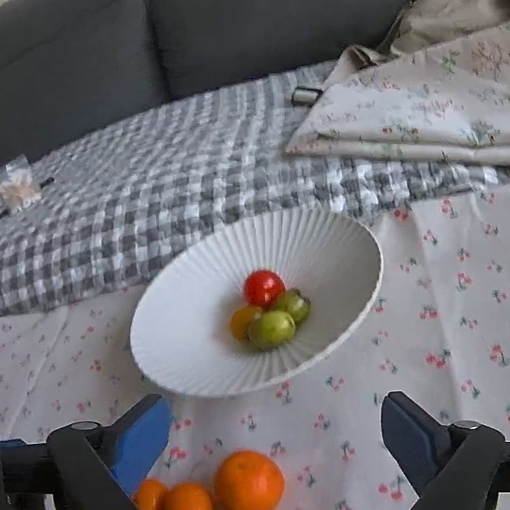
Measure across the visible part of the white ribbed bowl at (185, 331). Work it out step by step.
Actual span: about 21.1 cm
Edge pixels: (137, 366), (377, 239)
Span in the image = sqrt((377 - 137)^2 + (366 - 239)^2) = 272 px
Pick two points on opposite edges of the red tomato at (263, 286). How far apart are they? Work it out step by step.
Actual span: about 3.3 cm
Edge pixels: (247, 302), (276, 274)
Span in the image = sqrt((276 - 247)^2 + (302 - 274)^2) = 40 px
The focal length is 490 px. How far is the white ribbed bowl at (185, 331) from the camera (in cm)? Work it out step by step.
Distance = focal length * actual span / span in the image = 490 * 21.1 / 272 = 38.0 cm
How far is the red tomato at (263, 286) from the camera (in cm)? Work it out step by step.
Distance = focal length * actual span / span in the image = 490 * 3.3 / 40 = 40.4 cm
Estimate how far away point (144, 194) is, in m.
0.546
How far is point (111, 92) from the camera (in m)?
0.929
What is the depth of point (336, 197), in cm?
45.7
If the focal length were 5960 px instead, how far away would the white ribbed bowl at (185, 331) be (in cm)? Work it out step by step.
Distance = focal length * actual span / span in the image = 5960 * 21.1 / 272 = 462.3 cm
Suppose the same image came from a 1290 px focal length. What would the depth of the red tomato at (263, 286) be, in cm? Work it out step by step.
Distance = focal length * actual span / span in the image = 1290 * 3.3 / 40 = 106.4 cm
